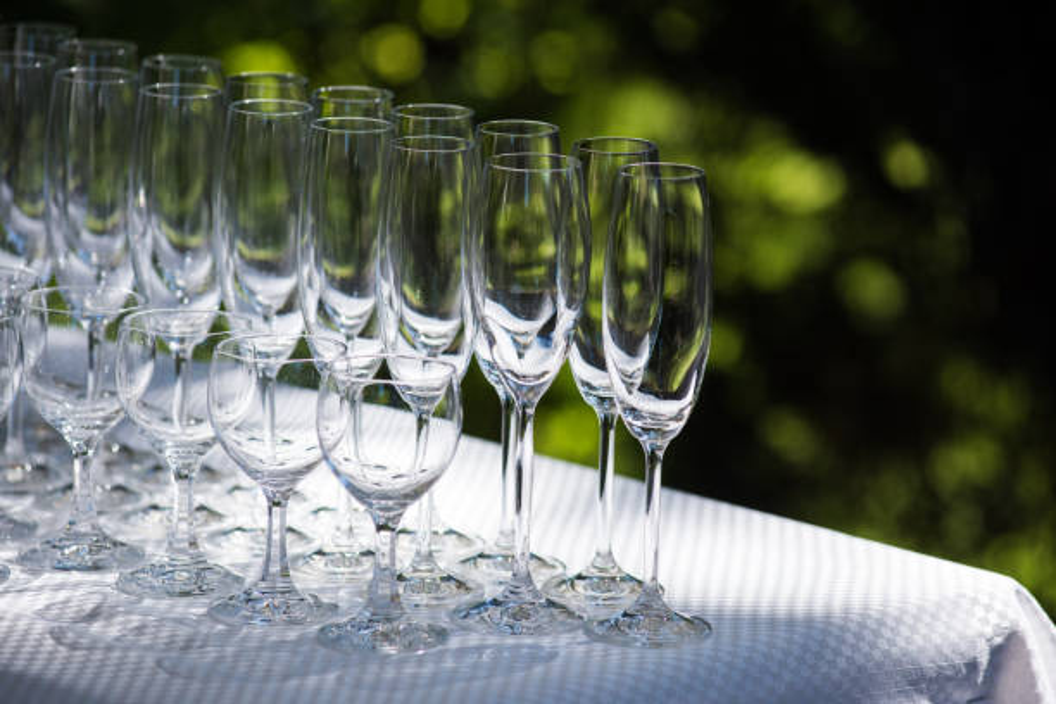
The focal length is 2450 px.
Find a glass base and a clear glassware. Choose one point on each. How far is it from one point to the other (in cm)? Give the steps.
Glass base: pixel (518, 615), depth ≈ 114.5 cm
Clear glassware: pixel (528, 333), depth ≈ 112.3 cm
Offset in the image plane ≈ 13.1 cm
Depth offset = 114.5 − 112.3 = 2.2 cm
Distance = √(offset in the image plane² + depth offset²) = √(13.1² + 2.2²) = 13.3 cm
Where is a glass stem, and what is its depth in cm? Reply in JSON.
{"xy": [523, 497], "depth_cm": 116.7}
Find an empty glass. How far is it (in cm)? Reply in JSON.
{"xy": [656, 354], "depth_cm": 110.0}
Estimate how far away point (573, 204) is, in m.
1.114
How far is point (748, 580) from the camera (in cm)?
121.5
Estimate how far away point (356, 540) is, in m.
1.228
